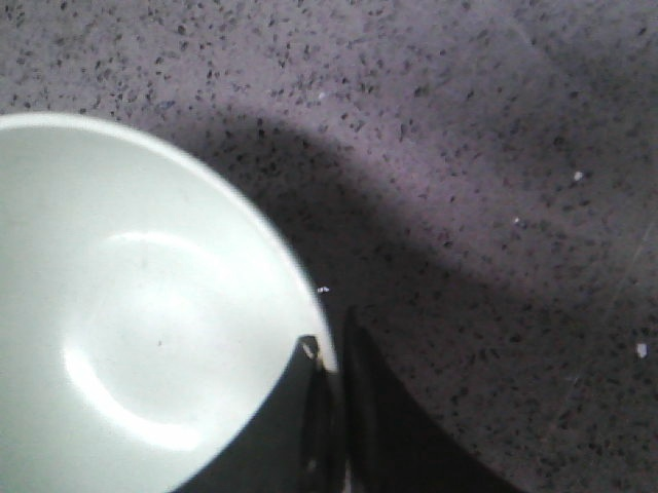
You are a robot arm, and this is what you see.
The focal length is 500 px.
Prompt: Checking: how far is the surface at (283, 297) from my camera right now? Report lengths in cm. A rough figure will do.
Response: 14 centimeters

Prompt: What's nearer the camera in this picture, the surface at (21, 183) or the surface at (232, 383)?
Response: the surface at (21, 183)

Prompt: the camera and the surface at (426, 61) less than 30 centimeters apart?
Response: yes

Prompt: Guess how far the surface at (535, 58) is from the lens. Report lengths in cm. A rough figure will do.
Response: 14 centimeters

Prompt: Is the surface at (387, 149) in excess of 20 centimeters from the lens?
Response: no

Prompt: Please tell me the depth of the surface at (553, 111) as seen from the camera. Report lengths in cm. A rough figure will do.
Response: 14 centimeters

